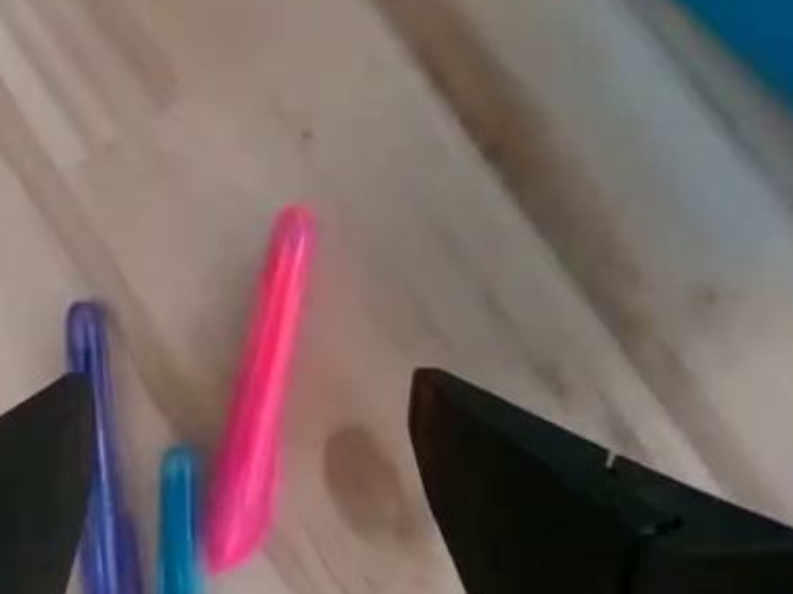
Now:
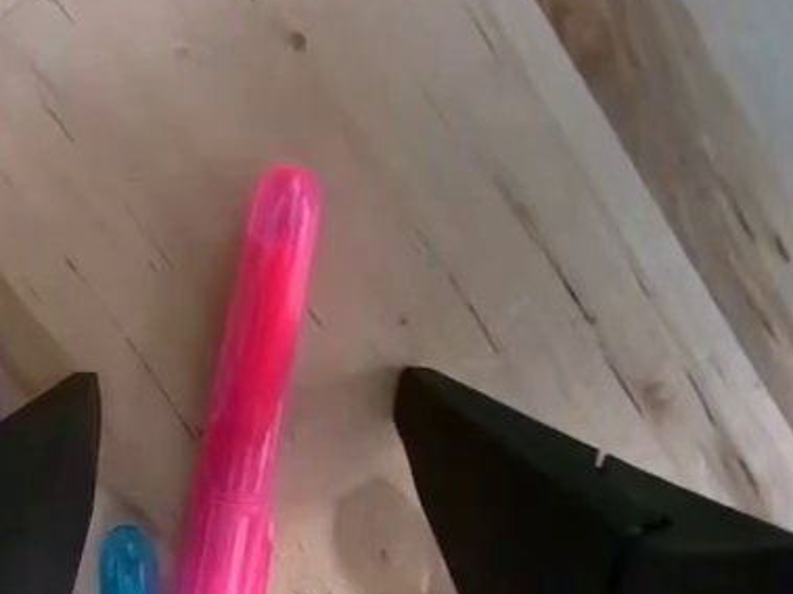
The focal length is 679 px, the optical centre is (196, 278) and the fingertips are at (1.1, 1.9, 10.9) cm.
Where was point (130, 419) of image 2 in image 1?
[191, 366]
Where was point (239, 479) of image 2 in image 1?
[255, 435]
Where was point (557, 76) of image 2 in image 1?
[470, 156]
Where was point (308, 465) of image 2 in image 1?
[304, 412]
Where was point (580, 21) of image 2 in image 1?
[481, 129]
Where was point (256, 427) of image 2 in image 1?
[269, 394]
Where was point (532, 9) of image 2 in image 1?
[453, 120]
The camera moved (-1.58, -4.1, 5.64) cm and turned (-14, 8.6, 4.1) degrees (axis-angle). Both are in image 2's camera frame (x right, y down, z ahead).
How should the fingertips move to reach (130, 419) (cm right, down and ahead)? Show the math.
In image 1: (191, 366)
Lens distortion: small
Corrected for the turn = (191, 366) rotated by (14, -8.6, -4.1) degrees = (88, 203)
Shift in y = 203 - 419 = -216 px
Pixels from centre = 203 - 278 = -75 px
Depth = (focal length * move down - pixels from centre * move ahead) / shift = (679 * (-4.1) - (-75) * 5.64) / (-216) = (-2783.9 - (-423)) / (-216) = -2360.9 / (-216) = 10.9 cm
Right of the camera = (x - centre x) * depth / focal length = (130 - 196) * 10.9 / 679 = -1.1 cm
Down from the camera = (y - centre y) * depth / focal length = (419 - 278) * 10.9 / 679 = 2.3 cm
From the fingertips = (right, down, depth) - fingertips = (-1.1, 2.3, 10.9) - (1.1, 1.9, 10.9) = (-2.2, 0.4, 0.0) cm
Between the fingers? maybe
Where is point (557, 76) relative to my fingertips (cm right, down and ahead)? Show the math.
In image 1: (470, 156)
Lens distortion: small
Corrected for the turn = (470, 156) rotated by (14, -8.6, -4.1) degrees = (358, -33)
Shift in x = 358 - 557 = -199 px
Pixels from centre = 358 - 196 = 162 px
Depth = (focal length * move right - pixels from centre * move ahead) / shift = (679 * (-1.58) - 162 * 5.64) / (-199) = (-1072.82 - 913.68) / (-199) = -1986.5 / (-199) = 10.0 cm
Right of the camera = (x - centre x) * depth / focal length = (557 - 196) * 10.0 / 679 = 5.3 cm
Down from the camera = (y - centre y) * depth / focal length = (76 - 278) * 10.0 / 679 = -3.0 cm
From the fingertips = (right, down, depth) - fingertips = (5.3, -3.0, 10.0) - (1.1, 1.9, 10.9) = (4.2, -4.9, -0.9) cm
Between the fingers? no
